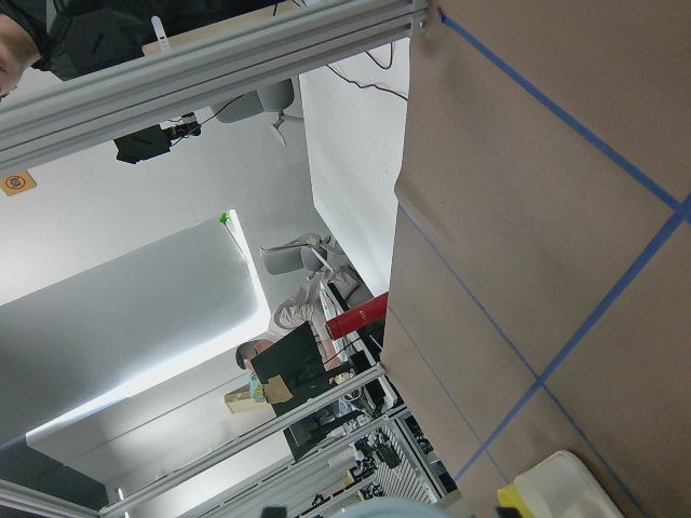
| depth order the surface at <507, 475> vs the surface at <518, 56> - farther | surface at <507, 475> |
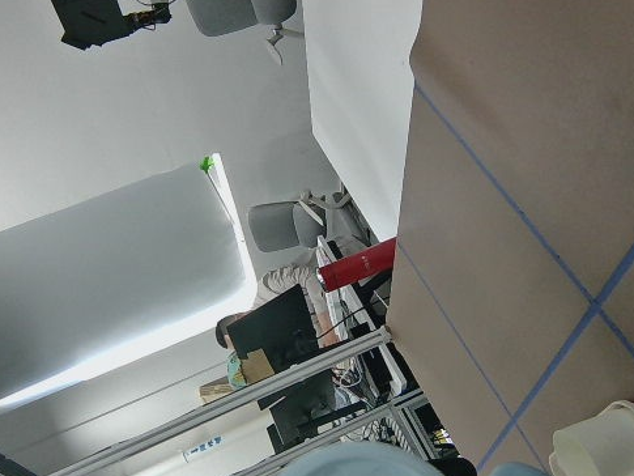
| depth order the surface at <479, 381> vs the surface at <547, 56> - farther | surface at <479, 381> |
